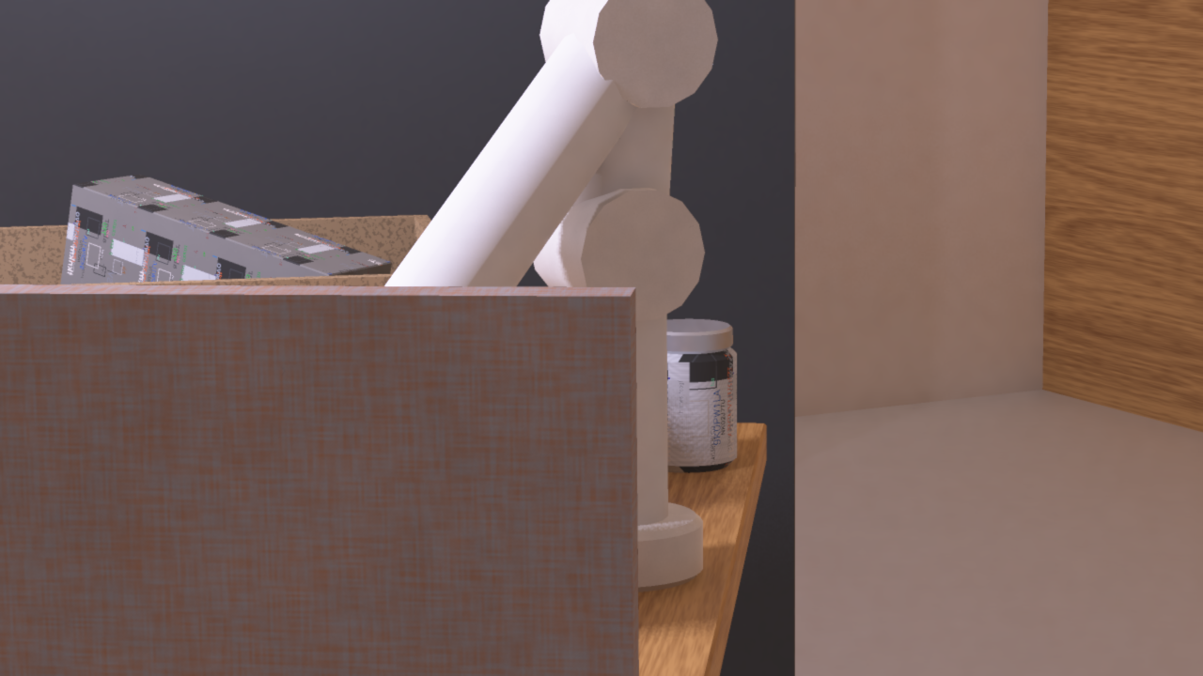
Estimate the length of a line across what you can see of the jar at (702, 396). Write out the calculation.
Physical size ≈ 10.5 cm
Edge pixels: (702, 319), (702, 471)
Size in the image = 471 - 319 = 152 px
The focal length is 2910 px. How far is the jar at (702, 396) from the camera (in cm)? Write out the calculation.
Depth = focal length · physical size / size in the image = 2910 · 10.5 / 152 = 201.0 cm
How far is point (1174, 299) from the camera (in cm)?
588.4
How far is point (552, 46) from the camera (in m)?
1.685
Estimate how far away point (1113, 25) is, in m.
5.988
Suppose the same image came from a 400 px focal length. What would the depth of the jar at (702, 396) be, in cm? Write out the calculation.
Depth = focal length · physical size / size in the image = 400 · 10.5 / 152 = 27.6 cm
